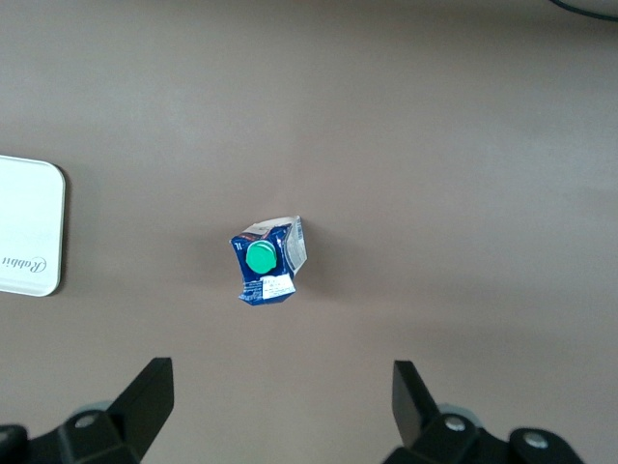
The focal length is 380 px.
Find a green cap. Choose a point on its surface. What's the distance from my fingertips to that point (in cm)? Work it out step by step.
Where the fingertips would meet: at (286, 369), depth ≈ 16.4 cm
Green cap: at (261, 258), depth ≈ 40.9 cm
Ahead = object depth - fingertip depth = 40.9 - 16.4 = 24.5 cm
Right of the fingertips ≈ -4.4 cm
Down from the fingertips ≈ -3.2 cm
Total distance = sqrt(ahead^2 + right^2 + down^2) = sqrt(24.5^2 + (-4.4)^2 + (-3.2)^2) = 25.1 cm
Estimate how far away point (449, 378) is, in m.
0.602
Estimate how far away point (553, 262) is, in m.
0.571
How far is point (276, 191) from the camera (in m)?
0.577
